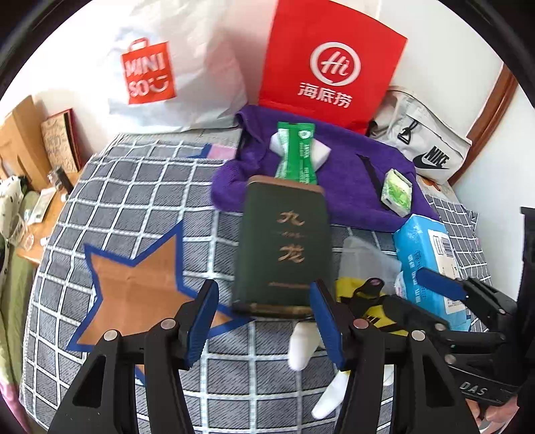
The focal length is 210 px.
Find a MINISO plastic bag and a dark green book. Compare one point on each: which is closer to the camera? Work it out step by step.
MINISO plastic bag: pixel (175, 74), depth ≈ 18.7 cm
Dark green book: pixel (285, 250), depth ≈ 15.2 cm
Comparison: 15.2 < 18.7
Closer: dark green book
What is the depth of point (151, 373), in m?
0.047
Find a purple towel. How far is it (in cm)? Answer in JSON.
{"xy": [350, 195], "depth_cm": 28.4}
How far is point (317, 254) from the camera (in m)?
0.155
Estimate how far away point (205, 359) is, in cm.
15.0
